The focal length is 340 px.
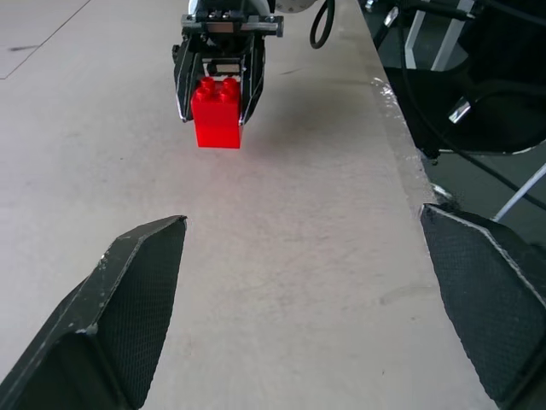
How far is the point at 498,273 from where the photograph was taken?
0.067m

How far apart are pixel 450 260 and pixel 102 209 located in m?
0.216

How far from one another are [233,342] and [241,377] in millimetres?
17

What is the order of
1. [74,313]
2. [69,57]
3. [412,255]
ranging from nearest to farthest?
1. [74,313]
2. [412,255]
3. [69,57]

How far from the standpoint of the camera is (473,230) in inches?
2.95

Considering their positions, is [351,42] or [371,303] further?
[351,42]

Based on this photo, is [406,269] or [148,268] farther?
[406,269]

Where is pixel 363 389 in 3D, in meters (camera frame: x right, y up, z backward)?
(0.043, -0.087, -0.158)

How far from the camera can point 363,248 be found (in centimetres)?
21.2

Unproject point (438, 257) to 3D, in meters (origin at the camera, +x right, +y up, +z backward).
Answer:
(0.045, -0.014, -0.091)

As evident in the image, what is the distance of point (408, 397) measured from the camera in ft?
0.512

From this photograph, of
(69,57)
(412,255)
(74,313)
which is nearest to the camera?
(74,313)

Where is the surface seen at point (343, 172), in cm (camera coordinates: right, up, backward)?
(5.4, 2.6, -25.6)

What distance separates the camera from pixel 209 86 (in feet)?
0.731

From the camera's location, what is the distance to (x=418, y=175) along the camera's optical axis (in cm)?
25.4

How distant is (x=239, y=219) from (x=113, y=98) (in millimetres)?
193

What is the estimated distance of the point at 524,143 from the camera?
79.6cm

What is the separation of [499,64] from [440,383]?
94.2 centimetres

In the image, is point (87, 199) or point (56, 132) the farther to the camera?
point (56, 132)

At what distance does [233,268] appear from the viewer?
0.201 metres

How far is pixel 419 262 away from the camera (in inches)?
8.06

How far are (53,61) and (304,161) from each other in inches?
12.03

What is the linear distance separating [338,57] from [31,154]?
0.312 metres
